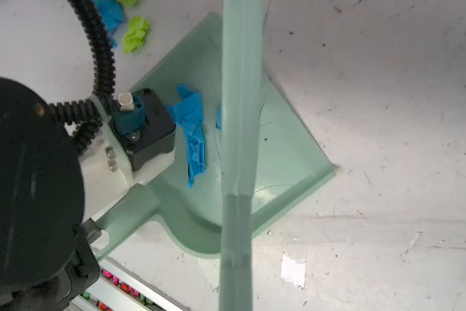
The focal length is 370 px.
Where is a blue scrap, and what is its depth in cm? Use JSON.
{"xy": [188, 113], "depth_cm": 30.1}
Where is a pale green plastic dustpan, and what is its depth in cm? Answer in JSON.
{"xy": [297, 170], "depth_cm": 28.0}
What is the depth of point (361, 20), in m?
0.261
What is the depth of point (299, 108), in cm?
27.9
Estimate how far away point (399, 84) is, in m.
0.253
